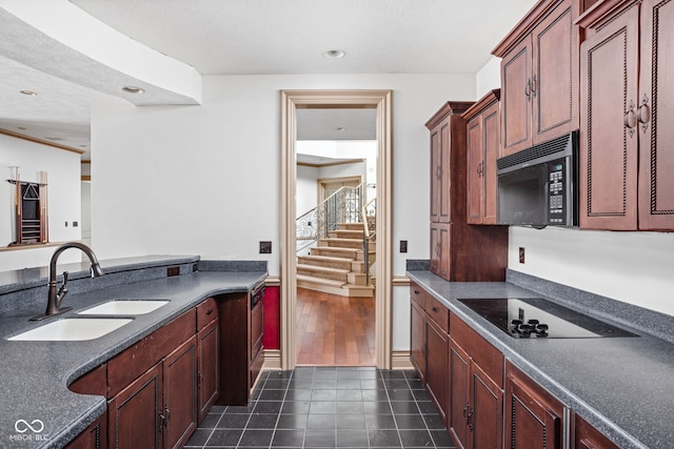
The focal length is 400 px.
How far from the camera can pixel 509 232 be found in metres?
2.95

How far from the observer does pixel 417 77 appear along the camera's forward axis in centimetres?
346

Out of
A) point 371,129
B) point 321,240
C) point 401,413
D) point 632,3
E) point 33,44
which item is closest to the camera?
point 632,3

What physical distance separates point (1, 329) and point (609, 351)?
2.39 meters

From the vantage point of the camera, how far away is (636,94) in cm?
124

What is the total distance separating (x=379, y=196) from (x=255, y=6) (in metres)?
1.75

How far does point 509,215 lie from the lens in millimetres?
2082

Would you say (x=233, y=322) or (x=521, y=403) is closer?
(x=521, y=403)

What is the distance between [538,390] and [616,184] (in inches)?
28.9

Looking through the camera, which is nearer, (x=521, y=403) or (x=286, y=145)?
(x=521, y=403)

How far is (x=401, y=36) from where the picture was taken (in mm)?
2752

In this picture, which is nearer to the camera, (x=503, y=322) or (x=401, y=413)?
(x=503, y=322)

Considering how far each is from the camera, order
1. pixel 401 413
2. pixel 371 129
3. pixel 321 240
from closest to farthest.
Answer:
1. pixel 401 413
2. pixel 371 129
3. pixel 321 240

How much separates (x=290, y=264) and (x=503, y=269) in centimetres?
174

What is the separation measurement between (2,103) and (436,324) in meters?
5.09

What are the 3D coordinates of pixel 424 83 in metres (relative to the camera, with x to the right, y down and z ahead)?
(0.77, -1.23, 3.46)

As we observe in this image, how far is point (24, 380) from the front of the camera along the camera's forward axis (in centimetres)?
119

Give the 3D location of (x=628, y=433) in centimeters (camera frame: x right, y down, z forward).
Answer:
(65, 47, 89)

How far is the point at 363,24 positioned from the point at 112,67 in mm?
1693

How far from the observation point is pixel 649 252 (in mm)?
1646

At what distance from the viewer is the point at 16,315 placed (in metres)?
1.88

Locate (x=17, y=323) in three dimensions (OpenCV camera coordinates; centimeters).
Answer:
(-142, 44, 177)

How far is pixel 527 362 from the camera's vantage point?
52.1 inches
